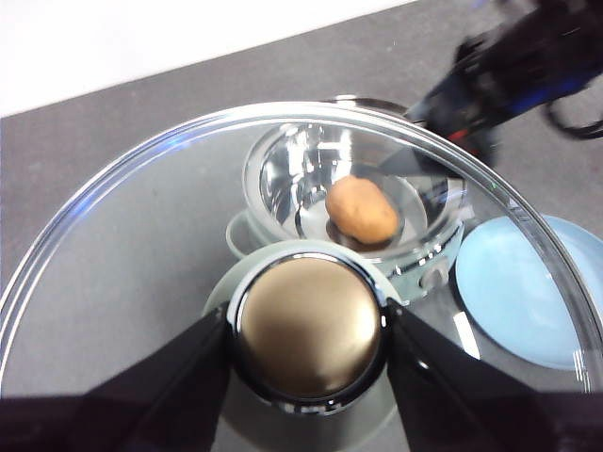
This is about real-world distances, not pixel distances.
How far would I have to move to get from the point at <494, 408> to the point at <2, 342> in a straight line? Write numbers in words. Six inches
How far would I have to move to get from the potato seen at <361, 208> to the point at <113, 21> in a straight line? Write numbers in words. Twenty-two inches
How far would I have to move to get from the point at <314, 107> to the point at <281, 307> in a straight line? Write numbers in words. Four inches
